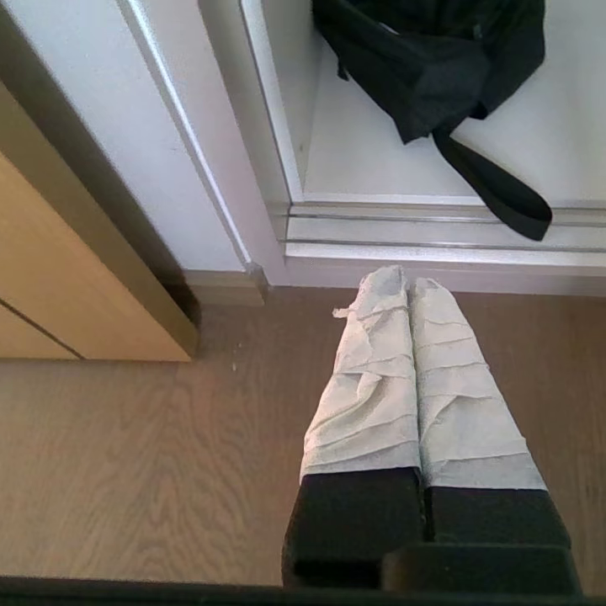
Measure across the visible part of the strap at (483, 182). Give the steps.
Actual span ≈ 18.7 cm
Edge pixels: (438, 150), (548, 227)
Span in pixels = √((548 − 438)² + (227 − 150)²) = 134 px
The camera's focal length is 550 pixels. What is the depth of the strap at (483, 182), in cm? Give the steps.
Depth = focal length × actual span / span in pixels = 550 × 18.7 / 134 = 76.8 cm
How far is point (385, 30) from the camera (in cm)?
74.1
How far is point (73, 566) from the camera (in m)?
0.651
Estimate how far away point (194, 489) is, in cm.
68.0
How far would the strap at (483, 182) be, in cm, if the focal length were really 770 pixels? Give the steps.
Depth = focal length × actual span / span in pixels = 770 × 18.7 / 134 = 107.5 cm
